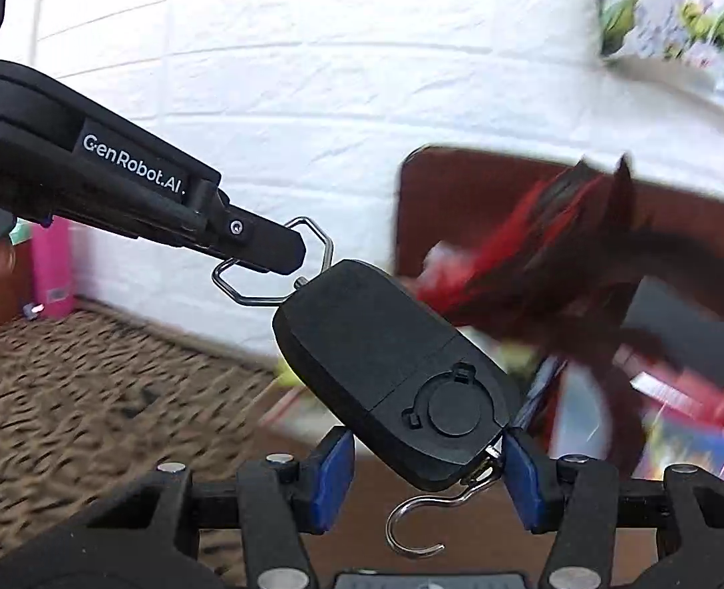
Estimate the distance from the camera to the scale at (392, 375). (Unit: metres) Somewhere near 0.140 m.
Estimate the distance from the camera to point (3, 310). (Unit: metres) Somewhere near 0.596 m.
Estimate the distance from the camera to point (417, 372). (Unit: metres) Somewhere near 0.140 m.
Estimate the distance from the camera to point (485, 128). (Unit: metres) Somewhere near 0.440 m.
